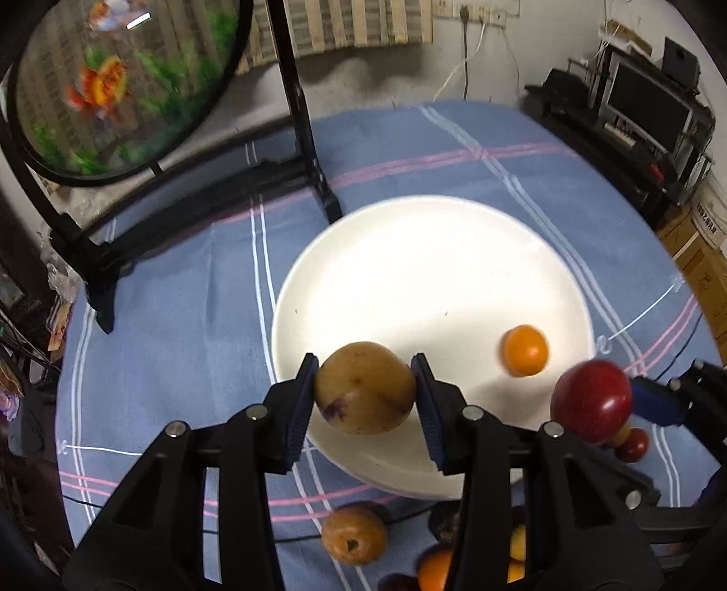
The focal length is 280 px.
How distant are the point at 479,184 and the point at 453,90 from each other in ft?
2.714

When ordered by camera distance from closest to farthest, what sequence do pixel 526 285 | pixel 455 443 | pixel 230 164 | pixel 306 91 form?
pixel 455 443 → pixel 526 285 → pixel 230 164 → pixel 306 91

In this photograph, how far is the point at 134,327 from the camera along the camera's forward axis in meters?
0.246

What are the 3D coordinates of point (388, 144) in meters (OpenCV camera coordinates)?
(0.036, -0.204, 0.360)

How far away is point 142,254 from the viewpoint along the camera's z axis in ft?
0.934

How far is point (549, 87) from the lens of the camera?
688 millimetres

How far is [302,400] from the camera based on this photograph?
9.1cm

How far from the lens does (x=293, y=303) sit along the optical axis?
8.55 inches

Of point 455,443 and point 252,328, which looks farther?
point 252,328

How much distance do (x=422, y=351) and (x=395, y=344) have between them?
22 millimetres

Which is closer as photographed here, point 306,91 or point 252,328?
point 252,328

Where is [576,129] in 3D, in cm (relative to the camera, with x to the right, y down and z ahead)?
(79.8, -59.6, 68.4)

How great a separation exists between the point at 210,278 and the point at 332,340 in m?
0.160

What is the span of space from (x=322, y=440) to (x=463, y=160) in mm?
352

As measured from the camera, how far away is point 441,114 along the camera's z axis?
399mm

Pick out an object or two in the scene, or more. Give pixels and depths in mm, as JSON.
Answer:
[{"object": "white plate", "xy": [409, 255], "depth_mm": 254}, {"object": "tan-brown round fruit", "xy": [365, 388], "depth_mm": 94}]

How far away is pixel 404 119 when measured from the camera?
1.305 feet

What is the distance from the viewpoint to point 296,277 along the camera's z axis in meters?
0.225
